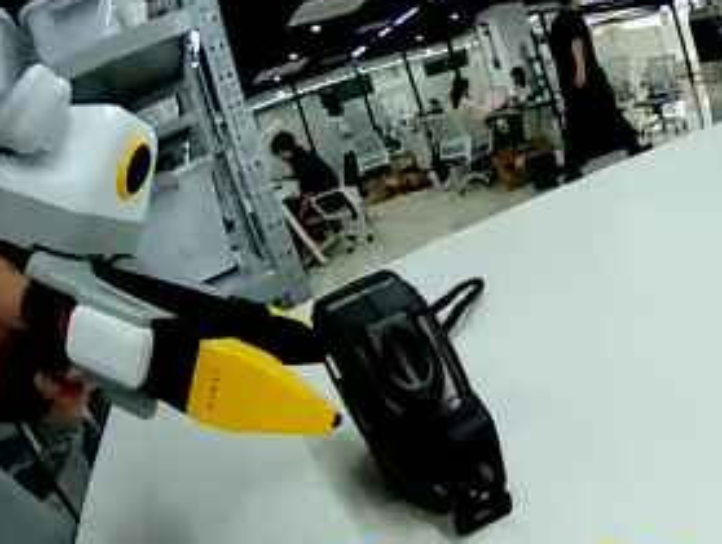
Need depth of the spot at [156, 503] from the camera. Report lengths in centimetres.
about 29.5 cm
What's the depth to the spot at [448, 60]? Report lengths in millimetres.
about 5411 mm
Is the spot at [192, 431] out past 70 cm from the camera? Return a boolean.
false
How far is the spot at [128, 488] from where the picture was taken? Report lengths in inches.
about 13.0 in
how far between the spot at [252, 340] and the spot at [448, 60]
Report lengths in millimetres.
about 5677 mm
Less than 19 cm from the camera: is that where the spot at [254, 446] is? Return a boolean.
false
